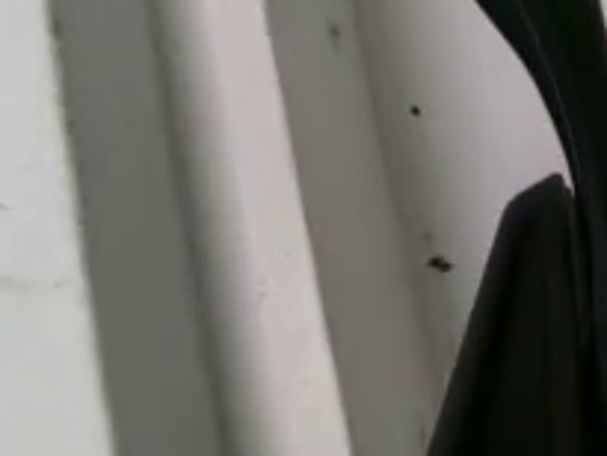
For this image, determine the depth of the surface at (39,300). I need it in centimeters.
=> 11.9
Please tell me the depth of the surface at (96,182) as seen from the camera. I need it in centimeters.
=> 12.6
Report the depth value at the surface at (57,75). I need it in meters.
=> 0.125
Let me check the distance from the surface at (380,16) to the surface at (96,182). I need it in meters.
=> 0.193
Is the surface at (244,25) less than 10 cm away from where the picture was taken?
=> No.
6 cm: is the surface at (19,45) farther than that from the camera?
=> Yes.
